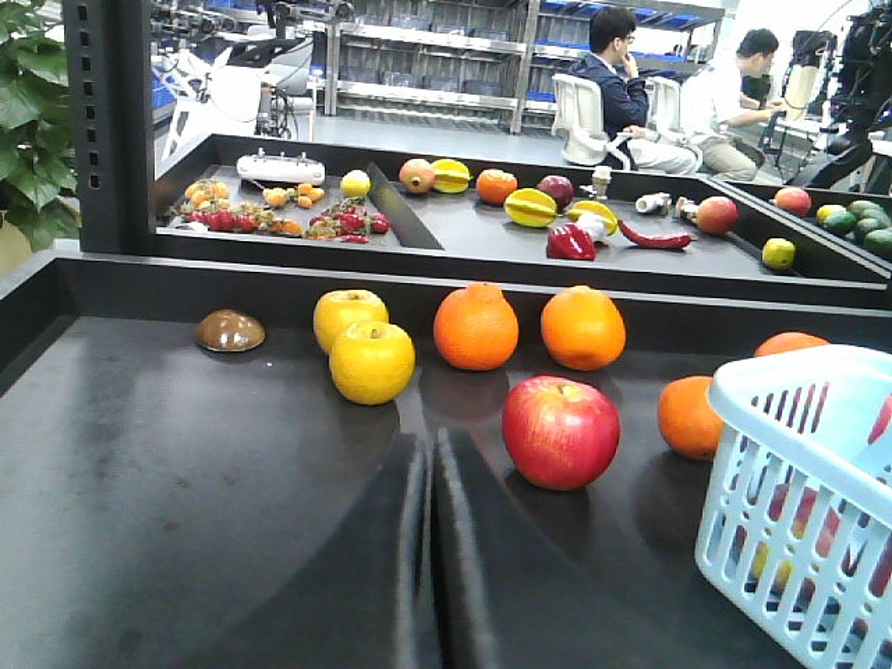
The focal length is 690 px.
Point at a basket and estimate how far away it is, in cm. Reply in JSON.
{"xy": [795, 544], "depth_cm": 42.5}
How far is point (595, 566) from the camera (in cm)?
50.7
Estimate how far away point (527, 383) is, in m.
0.595
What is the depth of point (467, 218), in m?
1.378
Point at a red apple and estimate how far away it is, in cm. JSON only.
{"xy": [559, 421], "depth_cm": 55.1}
